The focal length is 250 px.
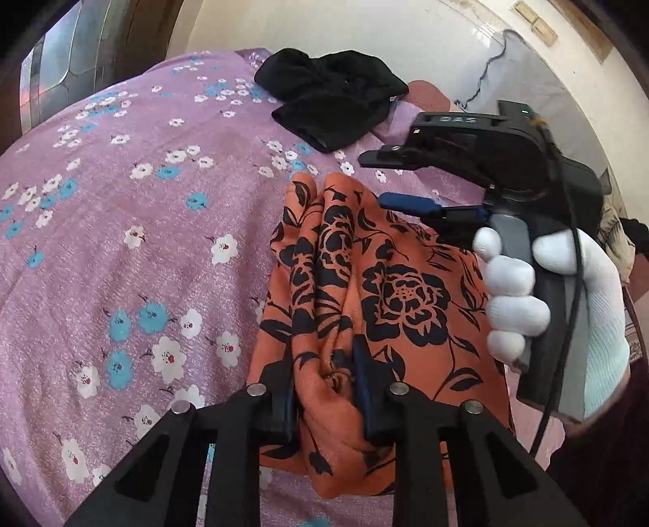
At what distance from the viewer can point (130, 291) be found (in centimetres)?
12.6

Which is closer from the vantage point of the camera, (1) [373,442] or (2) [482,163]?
(1) [373,442]

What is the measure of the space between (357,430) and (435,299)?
0.384 ft

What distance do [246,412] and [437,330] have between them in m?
0.13

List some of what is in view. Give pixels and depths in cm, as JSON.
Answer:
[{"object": "purple flowered bedspread", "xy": [122, 227], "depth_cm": 14.3}, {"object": "orange floral garment", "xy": [390, 292], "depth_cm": 15.8}]

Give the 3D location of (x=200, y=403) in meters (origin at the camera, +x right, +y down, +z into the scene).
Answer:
(-0.069, 0.070, 0.115)

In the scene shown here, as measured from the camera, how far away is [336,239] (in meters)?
0.15

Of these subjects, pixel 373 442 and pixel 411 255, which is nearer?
pixel 373 442

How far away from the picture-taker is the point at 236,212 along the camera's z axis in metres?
0.20

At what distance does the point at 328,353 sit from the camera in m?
0.11

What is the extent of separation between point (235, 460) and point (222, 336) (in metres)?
0.10

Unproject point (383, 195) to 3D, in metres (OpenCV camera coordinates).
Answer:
(0.055, -0.077, 0.216)

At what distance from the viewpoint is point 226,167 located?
0.23 meters

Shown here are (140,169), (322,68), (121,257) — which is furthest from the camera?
(322,68)

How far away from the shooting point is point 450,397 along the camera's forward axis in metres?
0.12

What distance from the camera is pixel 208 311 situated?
0.15 meters

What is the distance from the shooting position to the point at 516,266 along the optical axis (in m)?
0.09

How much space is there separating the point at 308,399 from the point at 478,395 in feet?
0.38
